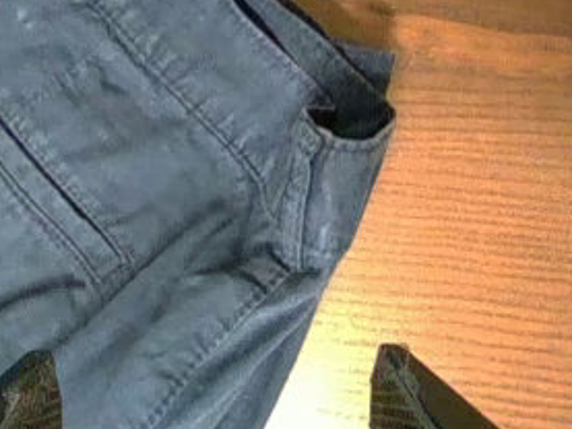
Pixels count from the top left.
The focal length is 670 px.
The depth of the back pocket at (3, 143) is 239 mm.
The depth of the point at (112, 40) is 237 mm.
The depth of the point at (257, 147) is 243 mm.
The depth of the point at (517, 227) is 268 mm.
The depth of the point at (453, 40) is 262 mm.
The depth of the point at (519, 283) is 270 mm.
